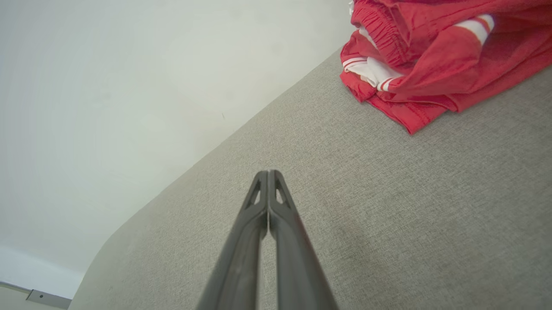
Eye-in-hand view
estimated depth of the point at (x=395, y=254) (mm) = 141
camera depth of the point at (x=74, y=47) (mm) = 489
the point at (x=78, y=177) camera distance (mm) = 700
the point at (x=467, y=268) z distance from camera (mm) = 117
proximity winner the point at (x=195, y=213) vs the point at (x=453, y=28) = point at (x=453, y=28)
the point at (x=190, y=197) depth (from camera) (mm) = 369
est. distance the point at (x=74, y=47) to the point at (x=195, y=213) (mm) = 547
